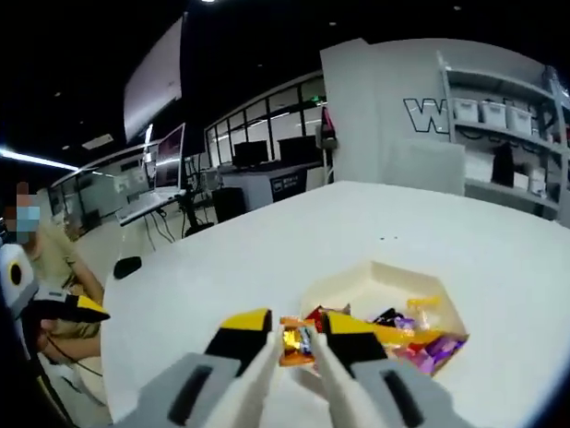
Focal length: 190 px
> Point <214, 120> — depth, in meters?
About 5.099 m.
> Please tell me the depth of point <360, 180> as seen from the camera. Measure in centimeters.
It's about 241.5 cm away.
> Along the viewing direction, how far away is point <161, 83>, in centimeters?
I'd estimate 43.8 cm.
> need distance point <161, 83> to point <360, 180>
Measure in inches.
Close to 95.8 in.
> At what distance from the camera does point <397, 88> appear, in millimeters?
Somewhere near 1732 mm.
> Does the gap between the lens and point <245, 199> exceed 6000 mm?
No
